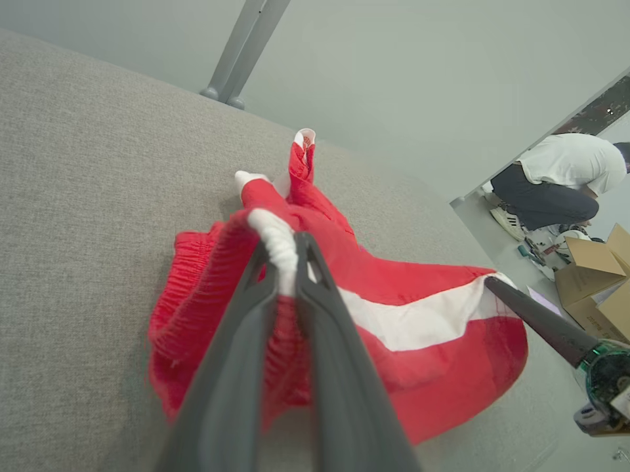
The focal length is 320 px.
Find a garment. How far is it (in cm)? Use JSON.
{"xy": [547, 204], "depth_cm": 203.7}
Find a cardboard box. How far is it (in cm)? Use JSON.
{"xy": [617, 315], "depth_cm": 163.0}
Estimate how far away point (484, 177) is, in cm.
114.8
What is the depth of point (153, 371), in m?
0.16
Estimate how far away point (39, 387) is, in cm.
14.6
